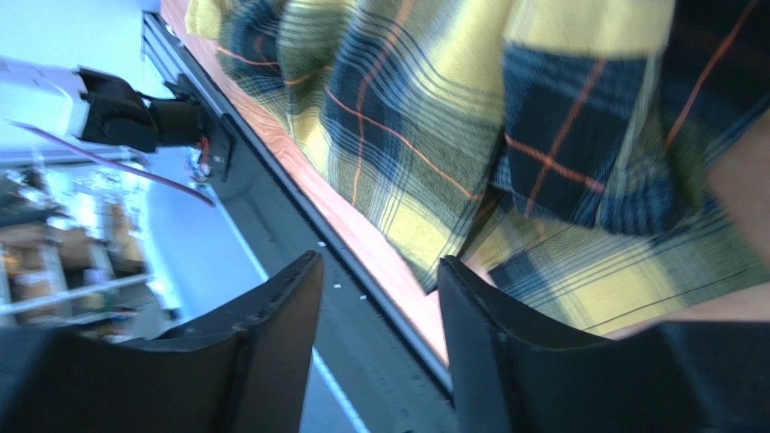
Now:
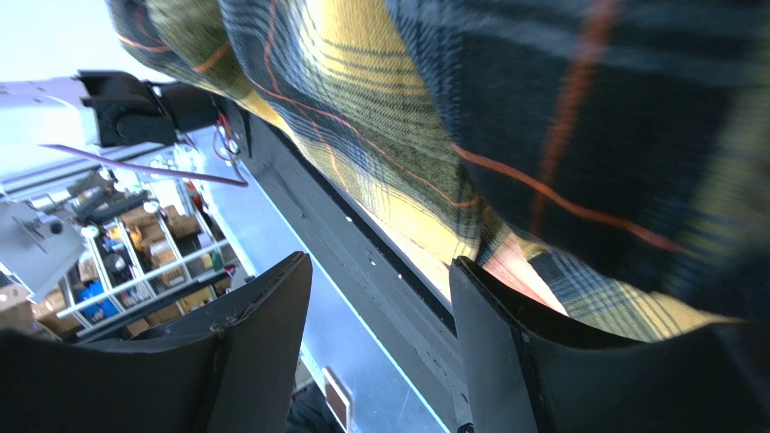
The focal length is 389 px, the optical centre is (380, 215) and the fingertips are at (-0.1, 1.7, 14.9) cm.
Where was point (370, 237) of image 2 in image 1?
[340, 261]
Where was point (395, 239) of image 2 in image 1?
[370, 258]
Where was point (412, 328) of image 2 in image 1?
[364, 347]
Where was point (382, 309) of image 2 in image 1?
[336, 331]
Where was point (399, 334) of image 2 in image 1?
[349, 356]
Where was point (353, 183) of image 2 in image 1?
[366, 195]
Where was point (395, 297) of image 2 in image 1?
[353, 318]
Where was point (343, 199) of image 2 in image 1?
[317, 226]
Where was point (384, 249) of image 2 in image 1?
[350, 272]
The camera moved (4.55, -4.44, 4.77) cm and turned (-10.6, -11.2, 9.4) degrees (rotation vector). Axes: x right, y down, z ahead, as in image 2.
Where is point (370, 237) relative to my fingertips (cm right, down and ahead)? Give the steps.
Same point in image 1: (340, 261)
Lens distortion: small
With the camera's turn undone = (340, 261) rotated by (10.6, 11.2, -9.4) degrees = (418, 189)
Parallax in x = 418 - 370 = 48 px
Pixels from centre = 418 - 380 = 38 px
Depth = (focal length * move right - pixels from centre * move ahead) / parallax = (389 * 4.55 - 38 * 4.77) / 48 = (1769.95 - 181.26) / 48 = 1588.69 / 48 = 33.1 cm
Right of the camera = (x - centre x) * depth / focal length = (370 - 380) * 33.1 / 389 = -0.9 cm
Down from the camera = (y - centre y) * depth / focal length = (237 - 215) * 33.1 / 389 = 1.9 cm
From the fingertips = (right, down, depth) - fingertips = (-0.9, 1.9, 33.1) - (-0.1, 1.7, 14.9) = (-0.8, 0.2, 18.2) cm
Between the fingers? no
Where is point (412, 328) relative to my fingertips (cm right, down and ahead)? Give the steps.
Same point in image 1: (364, 347)
Lens distortion: small
With the camera's turn undone = (364, 347) rotated by (10.6, 11.2, -9.4) degrees = (455, 267)
Parallax in y = 267 - 328 = -61 px
Pixels from centre = 267 - 215 = 52 px
Depth = (focal length * move down - pixels from centre * move ahead) / parallax = (389 * (-4.44) - 52 * 4.77) / (-61) = (-1727.16 - 248.04) / (-61) = -1975.2 / (-61) = 32.4 cm
Right of the camera = (x - centre x) * depth / focal length = (412 - 380) * 32.4 / 389 = 2.7 cm
Down from the camera = (y - centre y) * depth / focal length = (328 - 215) * 32.4 / 389 = 9.4 cm
From the fingertips = (right, down, depth) - fingertips = (2.7, 9.4, 32.4) - (-0.1, 1.7, 14.9) = (2.8, 7.7, 17.5) cm
Between the fingers? no
